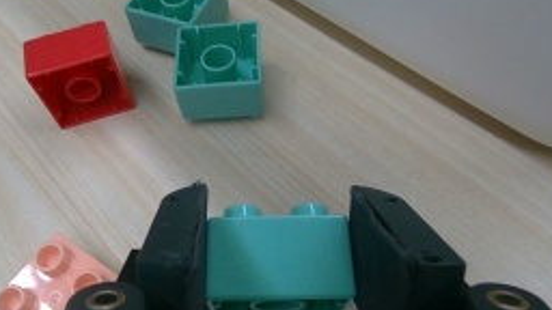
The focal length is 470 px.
If you swept your gaze across the photo from one side edge to the other, which edge, left or right, should you start from to reach the pink brick at (46, 289) as early as possible?
Answer: left
Turned a quarter turn counterclockwise, would the pink brick at (46, 289) sit above the teal brick at (279, 261) in the picture?
Answer: no
If the camera pans steadily, which direction, left or right, keeps the red brick at (78, 72) in view the longest?
Answer: left
To make the red brick at (78, 72)'s bounding box enclose the teal brick at (279, 261) as well, do you extend it on the right or left side?
Answer: right
